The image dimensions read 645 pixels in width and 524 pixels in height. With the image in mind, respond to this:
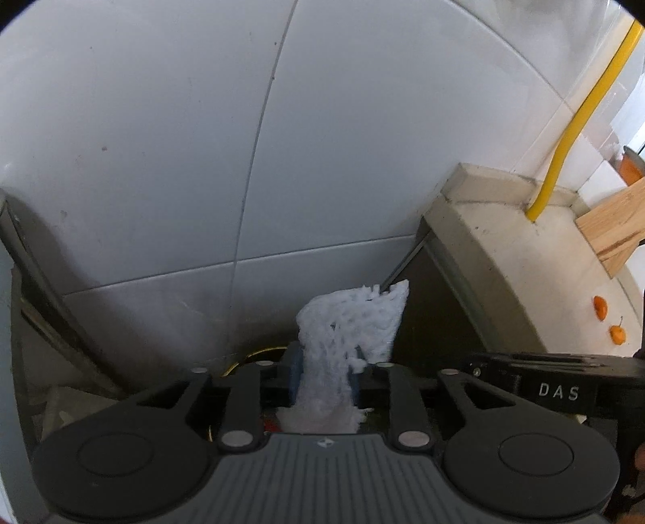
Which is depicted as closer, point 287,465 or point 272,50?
point 287,465

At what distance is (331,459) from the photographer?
0.051 m

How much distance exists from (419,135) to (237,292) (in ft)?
0.725

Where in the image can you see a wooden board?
[612,225]

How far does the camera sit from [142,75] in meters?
0.094

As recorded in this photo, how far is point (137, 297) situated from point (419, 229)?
0.310 meters

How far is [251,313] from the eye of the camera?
0.345m

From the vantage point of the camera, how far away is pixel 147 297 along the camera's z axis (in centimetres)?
23.2

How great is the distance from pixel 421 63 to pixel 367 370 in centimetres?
18.0

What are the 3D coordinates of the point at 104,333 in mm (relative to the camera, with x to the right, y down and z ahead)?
(-220, 57, 240)

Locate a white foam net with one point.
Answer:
(350,322)

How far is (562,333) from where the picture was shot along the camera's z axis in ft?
0.765

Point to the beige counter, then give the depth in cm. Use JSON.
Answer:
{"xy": [520, 258], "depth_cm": 27.7}

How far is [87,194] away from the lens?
0.127 m

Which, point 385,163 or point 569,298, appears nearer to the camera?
point 385,163

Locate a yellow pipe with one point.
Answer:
(580,121)

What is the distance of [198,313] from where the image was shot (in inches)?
11.58

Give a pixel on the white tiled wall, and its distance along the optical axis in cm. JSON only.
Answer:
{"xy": [242, 141], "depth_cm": 15.4}

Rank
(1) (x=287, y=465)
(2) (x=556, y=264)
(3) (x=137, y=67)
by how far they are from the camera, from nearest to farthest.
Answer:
(1) (x=287, y=465) < (3) (x=137, y=67) < (2) (x=556, y=264)

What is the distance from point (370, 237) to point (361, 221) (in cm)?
3.8

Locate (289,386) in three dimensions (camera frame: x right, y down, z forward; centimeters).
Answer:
(-1.1, 3.8, 9.9)

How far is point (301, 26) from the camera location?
0.106 metres
